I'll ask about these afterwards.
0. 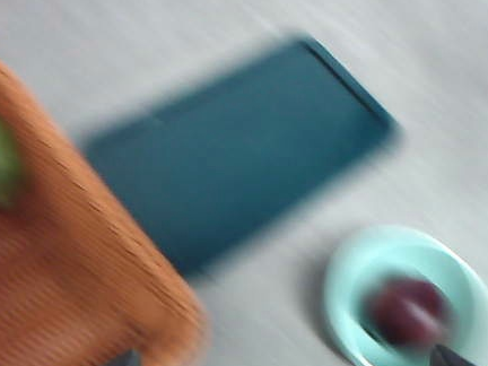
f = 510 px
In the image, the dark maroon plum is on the right.
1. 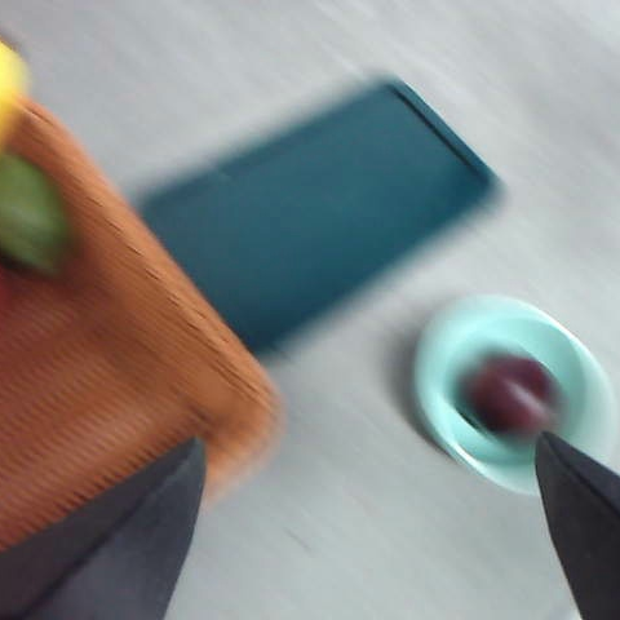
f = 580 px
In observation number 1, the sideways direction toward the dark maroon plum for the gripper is right.
